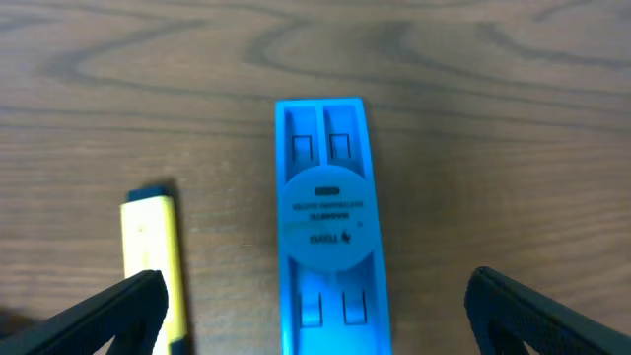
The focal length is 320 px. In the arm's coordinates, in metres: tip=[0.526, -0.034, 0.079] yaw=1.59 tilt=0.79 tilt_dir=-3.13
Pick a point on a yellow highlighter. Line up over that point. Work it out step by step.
Yellow highlighter: pixel (148, 211)
Going straight down, the gripper lands at: (312, 295)
Error right in the picture: about -0.089 m
Error up in the picture: about 0.043 m
Picture right, in the arm's axes = (cos(yaw), sin(yaw)) = (cos(1.59), sin(1.59)) = (-0.019, 1.000)
Picture up, in the arm's axes = (-sin(yaw), cos(yaw)) = (-1.000, -0.019)
Move = error right * picture right + error up * picture up = -0.089 * (-0.019, 1.000) + 0.043 * (-1.000, -0.019) = (-0.041, -0.090) m
Target = tip + move = (0.526, -0.034) + (-0.041, -0.090) = (0.485, -0.124) m
Distance to move = sqrt((-0.041)^2 + (-0.090)^2) = 0.099 m
Already lined up (within 0.02 m)? 0.099 >= 0.02, so no
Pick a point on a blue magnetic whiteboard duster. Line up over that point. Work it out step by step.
Blue magnetic whiteboard duster: pixel (333, 291)
Going straight down, the gripper lands at: (312, 295)
Error right in the picture: about 0.011 m
Error up in the picture: about 0.002 m
Picture right, in the arm's axes = (cos(yaw), sin(yaw)) = (cos(1.59), sin(1.59)) = (-0.019, 1.000)
Picture up, in the arm's axes = (-sin(yaw), cos(yaw)) = (-1.000, -0.019)
Move = error right * picture right + error up * picture up = 0.011 * (-0.019, 1.000) + 0.002 * (-1.000, -0.019) = (-0.002, 0.011) m
Target = tip + move = (0.526, -0.034) + (-0.002, 0.011) = (0.524, -0.023) m
Distance to move = sqrt((-0.002)^2 + 0.011^2) = 0.011 m
Already lined up (within 0.02 m)? 0.011 < 0.02, so yes
